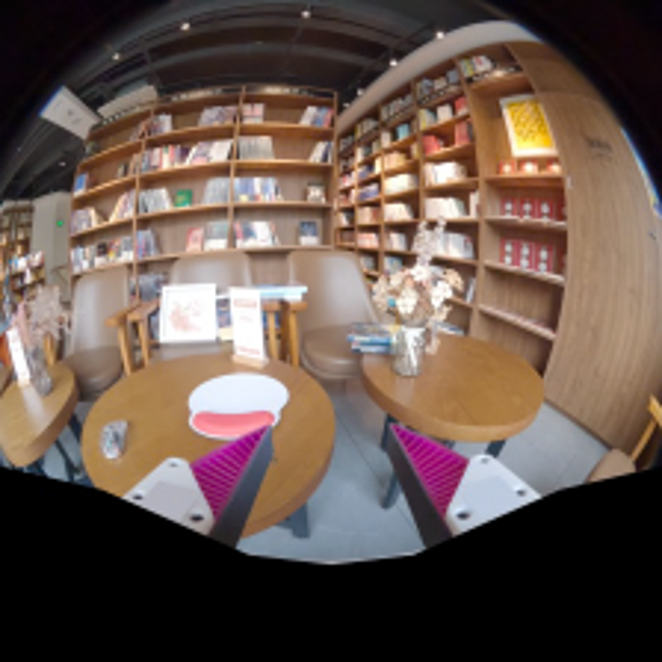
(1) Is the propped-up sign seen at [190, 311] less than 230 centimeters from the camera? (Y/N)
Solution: Y
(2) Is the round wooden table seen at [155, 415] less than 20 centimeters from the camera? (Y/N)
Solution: N
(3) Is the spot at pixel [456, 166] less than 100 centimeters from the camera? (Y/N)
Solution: N
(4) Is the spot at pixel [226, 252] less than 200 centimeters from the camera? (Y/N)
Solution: Y
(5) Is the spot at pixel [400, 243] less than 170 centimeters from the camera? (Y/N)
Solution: N
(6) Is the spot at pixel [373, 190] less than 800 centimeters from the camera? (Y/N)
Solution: Y
